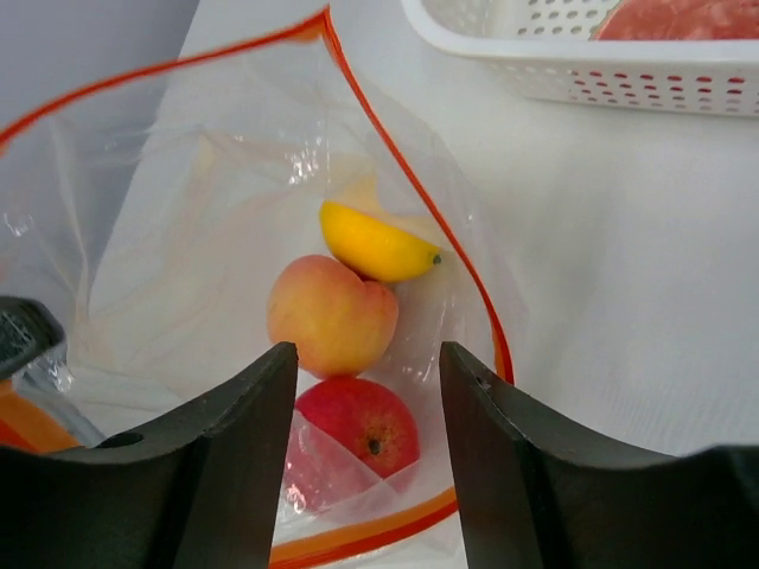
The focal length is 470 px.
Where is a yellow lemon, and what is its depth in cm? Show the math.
Pixel: (377, 249)
Endpoints: (322, 226), (425, 271)
Size in the image = √((425 - 322)² + (271 - 226)²) = 112 px
Real size ≈ 6.9 cm
Depth = focal length · real size / size in the image = 470 · 6.9 / 112 = 29.0 cm
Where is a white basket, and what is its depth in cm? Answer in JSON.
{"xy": [534, 48], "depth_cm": 21.1}
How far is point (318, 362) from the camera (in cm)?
26.3
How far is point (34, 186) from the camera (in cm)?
54.6
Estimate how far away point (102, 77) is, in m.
0.562
